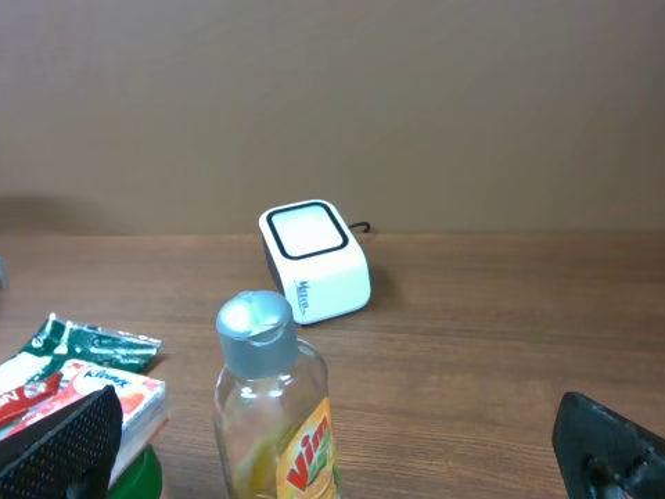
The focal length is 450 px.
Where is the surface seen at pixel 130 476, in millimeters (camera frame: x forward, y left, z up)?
(210, 94, -106)

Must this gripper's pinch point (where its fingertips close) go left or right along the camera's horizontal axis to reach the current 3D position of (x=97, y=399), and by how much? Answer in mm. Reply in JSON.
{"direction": "left", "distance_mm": 46}

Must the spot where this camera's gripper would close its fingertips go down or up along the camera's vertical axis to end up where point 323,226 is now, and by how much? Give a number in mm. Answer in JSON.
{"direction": "up", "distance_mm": 59}

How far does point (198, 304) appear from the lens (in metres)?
0.515

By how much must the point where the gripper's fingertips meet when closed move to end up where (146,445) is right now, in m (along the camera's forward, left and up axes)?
(0.129, 0.094, -0.063)

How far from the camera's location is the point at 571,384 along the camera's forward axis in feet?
1.133

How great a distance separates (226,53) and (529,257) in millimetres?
453

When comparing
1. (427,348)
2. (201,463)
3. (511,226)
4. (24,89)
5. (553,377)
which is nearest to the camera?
(201,463)

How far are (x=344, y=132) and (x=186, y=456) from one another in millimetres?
417

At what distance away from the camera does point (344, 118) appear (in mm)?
577

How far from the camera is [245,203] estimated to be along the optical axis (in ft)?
2.173

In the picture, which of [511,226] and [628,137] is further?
[511,226]

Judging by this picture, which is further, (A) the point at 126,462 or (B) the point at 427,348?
(B) the point at 427,348

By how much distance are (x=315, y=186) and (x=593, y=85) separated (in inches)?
14.10

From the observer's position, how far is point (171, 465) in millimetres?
316

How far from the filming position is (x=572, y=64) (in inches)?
19.51

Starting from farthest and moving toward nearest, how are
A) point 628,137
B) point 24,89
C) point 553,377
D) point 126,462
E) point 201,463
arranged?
point 24,89 → point 628,137 → point 553,377 → point 201,463 → point 126,462

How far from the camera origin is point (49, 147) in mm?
686

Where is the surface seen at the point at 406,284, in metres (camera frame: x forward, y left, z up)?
(0.507, -0.084, -0.040)

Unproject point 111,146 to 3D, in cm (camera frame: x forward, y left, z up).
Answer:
(66.4, 32.6, 15.3)

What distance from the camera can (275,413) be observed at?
18.5 centimetres

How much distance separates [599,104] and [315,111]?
337 mm

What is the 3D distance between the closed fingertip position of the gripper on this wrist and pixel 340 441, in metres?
0.247

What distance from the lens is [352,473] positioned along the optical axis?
29.6 centimetres

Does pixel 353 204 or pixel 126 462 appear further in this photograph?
pixel 353 204

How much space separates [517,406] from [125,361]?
0.345 meters

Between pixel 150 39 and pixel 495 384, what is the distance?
1.877ft
